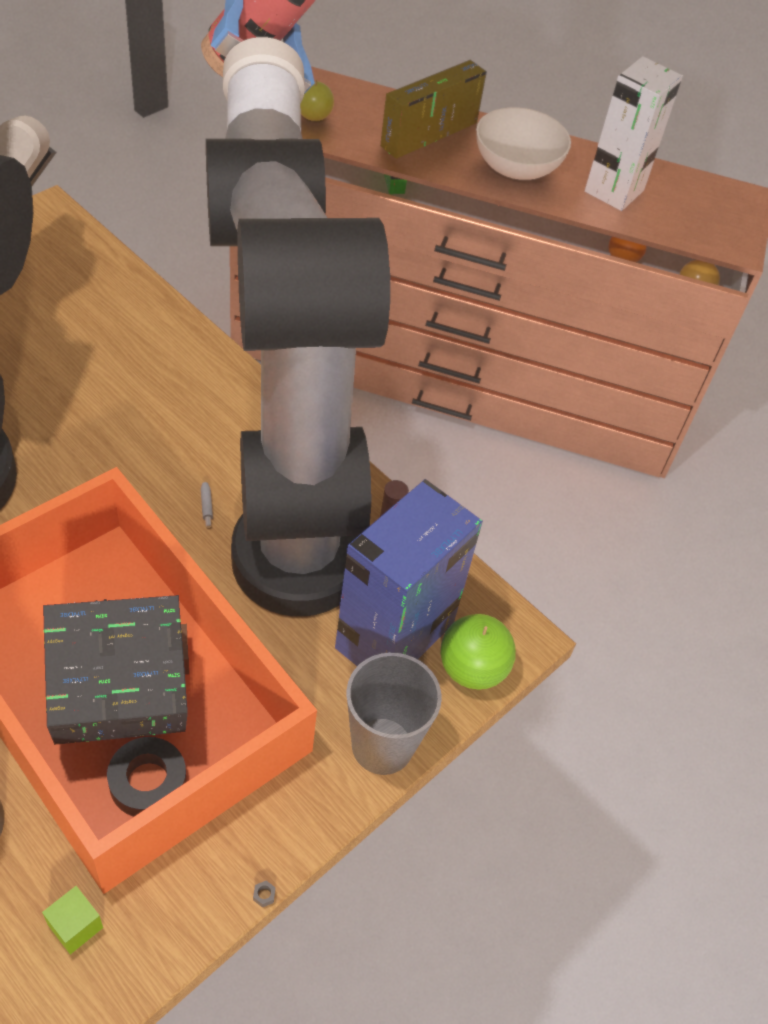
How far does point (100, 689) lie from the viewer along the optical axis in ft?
2.848

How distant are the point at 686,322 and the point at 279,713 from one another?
44.35 inches

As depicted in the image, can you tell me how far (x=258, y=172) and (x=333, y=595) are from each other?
37.5 centimetres

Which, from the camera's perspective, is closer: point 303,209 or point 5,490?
point 303,209

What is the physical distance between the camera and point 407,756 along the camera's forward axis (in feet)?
3.056

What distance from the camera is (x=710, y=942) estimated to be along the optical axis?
1648 mm

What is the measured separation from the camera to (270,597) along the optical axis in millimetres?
1020

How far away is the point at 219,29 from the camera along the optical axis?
1.112 meters

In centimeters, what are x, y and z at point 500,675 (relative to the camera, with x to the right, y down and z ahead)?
(10.0, 14.0, 98.3)

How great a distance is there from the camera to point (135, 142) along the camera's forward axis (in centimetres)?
262.1

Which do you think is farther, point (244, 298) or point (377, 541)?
point (377, 541)

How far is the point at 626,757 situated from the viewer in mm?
1811

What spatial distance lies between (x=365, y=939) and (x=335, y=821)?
2.481ft

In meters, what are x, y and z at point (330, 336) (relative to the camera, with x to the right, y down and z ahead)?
(-0.039, -0.127, 0.828)

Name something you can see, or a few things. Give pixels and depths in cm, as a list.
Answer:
- block (73, 919): 83.5 cm
- box (406, 576): 88.5 cm

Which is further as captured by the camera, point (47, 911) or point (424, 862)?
point (424, 862)

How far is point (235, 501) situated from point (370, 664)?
0.888ft

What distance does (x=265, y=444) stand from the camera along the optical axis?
929 millimetres
